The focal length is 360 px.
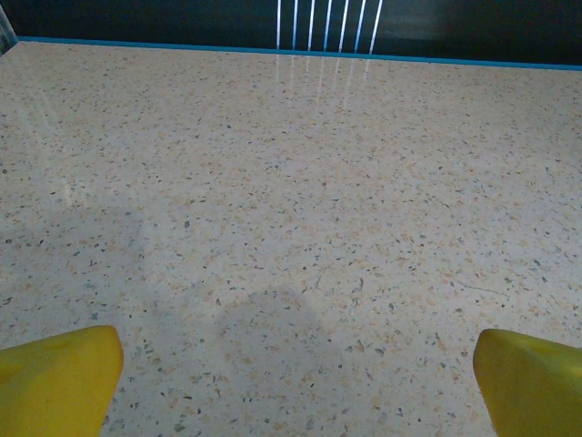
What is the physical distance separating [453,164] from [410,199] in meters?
0.061

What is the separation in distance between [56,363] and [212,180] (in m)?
0.184

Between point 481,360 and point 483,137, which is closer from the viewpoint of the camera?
point 481,360

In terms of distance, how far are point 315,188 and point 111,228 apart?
0.133 meters

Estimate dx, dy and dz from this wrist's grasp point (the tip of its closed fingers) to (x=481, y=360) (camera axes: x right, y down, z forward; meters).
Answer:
(0.048, 0.002, -0.003)

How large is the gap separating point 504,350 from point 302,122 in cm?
25.3

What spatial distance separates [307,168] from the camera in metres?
0.261

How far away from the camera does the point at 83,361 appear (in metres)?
0.079

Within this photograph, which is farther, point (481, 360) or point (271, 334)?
point (271, 334)

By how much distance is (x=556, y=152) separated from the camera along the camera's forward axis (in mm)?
294

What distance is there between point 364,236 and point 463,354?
0.271ft

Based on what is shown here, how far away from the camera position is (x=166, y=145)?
0.896 feet

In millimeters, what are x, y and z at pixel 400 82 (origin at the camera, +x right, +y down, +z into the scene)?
(113, -140, 364)

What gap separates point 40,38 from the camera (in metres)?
0.394

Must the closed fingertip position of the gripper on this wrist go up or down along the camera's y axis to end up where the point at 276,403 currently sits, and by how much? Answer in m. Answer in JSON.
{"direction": "down", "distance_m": 0.045}

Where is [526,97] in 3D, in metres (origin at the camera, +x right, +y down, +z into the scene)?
(0.240, -0.122, 0.356)

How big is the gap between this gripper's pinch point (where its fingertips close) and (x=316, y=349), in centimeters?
8.1

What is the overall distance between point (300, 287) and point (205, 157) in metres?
0.130

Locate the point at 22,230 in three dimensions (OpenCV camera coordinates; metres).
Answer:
(-0.159, 0.008, 0.207)

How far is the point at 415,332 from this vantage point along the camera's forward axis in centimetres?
17.6

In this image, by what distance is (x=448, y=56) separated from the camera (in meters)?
0.438

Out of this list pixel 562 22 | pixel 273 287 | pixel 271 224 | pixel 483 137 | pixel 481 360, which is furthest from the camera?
pixel 562 22

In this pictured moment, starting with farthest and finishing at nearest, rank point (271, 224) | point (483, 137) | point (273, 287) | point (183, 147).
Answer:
point (483, 137), point (183, 147), point (271, 224), point (273, 287)

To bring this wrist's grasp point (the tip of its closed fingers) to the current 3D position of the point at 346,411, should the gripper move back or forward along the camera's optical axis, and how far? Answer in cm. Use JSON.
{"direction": "forward", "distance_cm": 5.7}

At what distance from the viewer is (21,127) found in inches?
11.01

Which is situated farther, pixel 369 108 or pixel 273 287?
pixel 369 108

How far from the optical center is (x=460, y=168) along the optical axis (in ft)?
0.890
